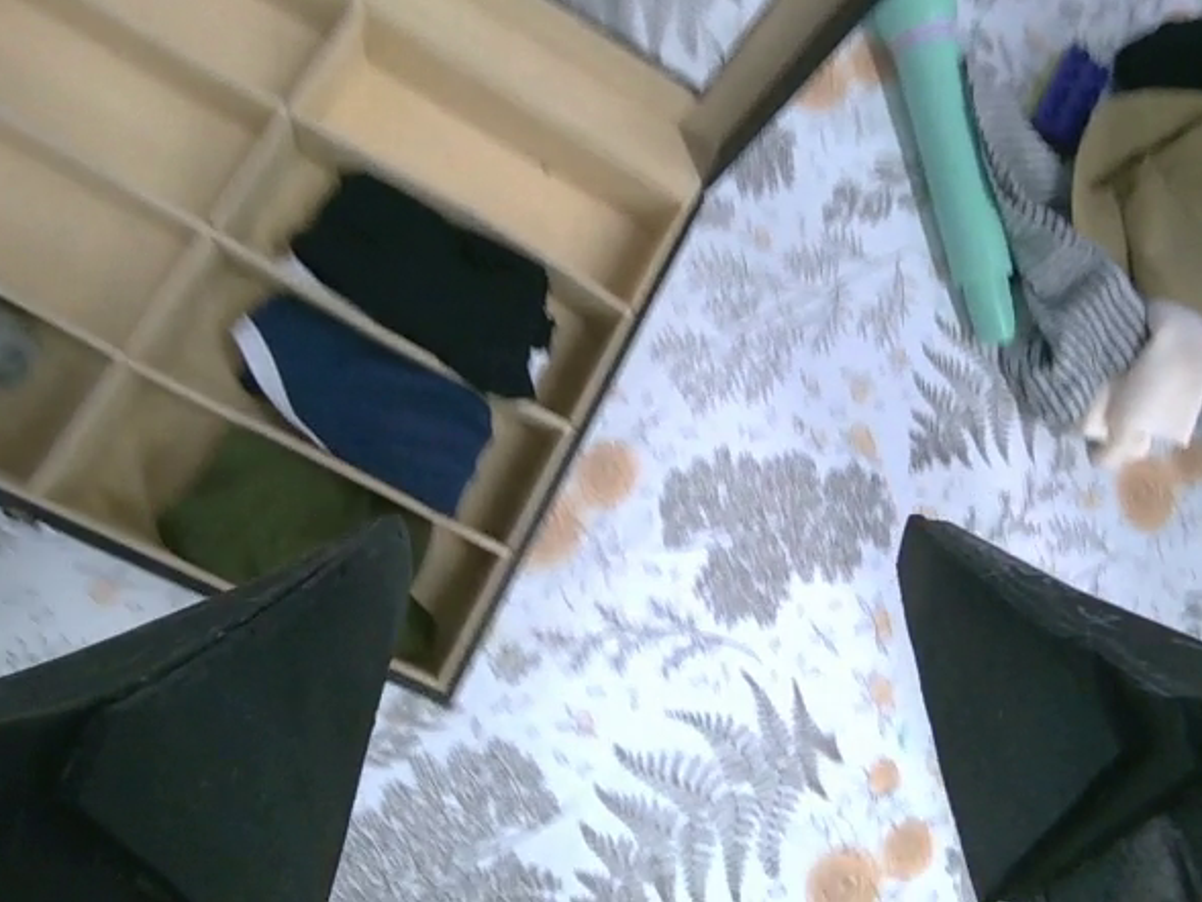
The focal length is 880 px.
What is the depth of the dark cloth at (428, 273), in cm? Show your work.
Physical size ≈ 10.6 cm
Edge pixels: (324, 204), (540, 348)
Size in the image = √((540 - 324)² + (348 - 204)²) = 260 px
Distance from the camera = focal length × physical size / size in the image = 880 × 10.6 / 260 = 35.9 cm
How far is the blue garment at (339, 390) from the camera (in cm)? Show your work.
Physical size ≈ 10.4 cm
Edge pixels: (232, 335), (477, 462)
Size in the image = √((477 - 232)² + (462 - 335)²) = 276 px
Distance from the camera = focal length × physical size / size in the image = 880 × 10.4 / 276 = 33.2 cm
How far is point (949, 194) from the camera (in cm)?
47.7
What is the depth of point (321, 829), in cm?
11.5
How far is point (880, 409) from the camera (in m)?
0.476
